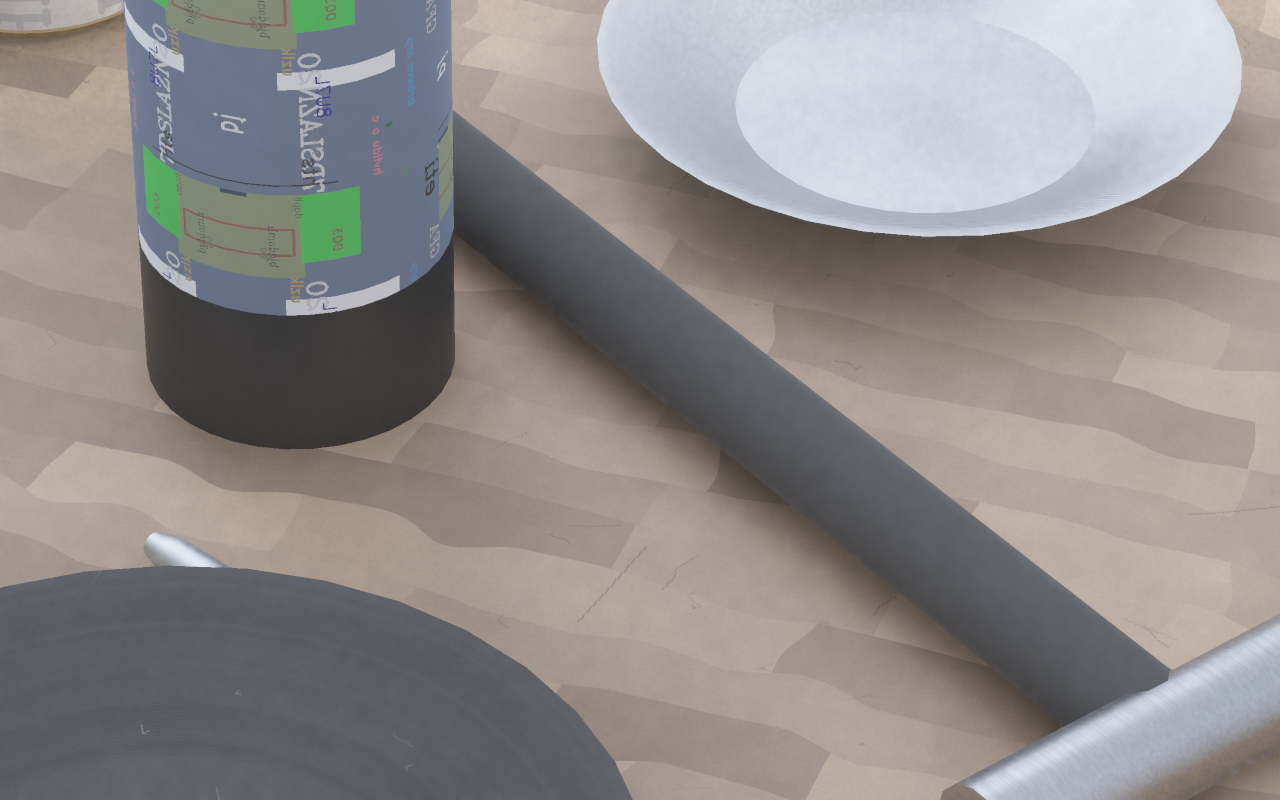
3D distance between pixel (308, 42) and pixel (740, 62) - 0.22 m
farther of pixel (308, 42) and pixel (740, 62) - pixel (740, 62)
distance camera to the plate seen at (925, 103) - 1.21 m
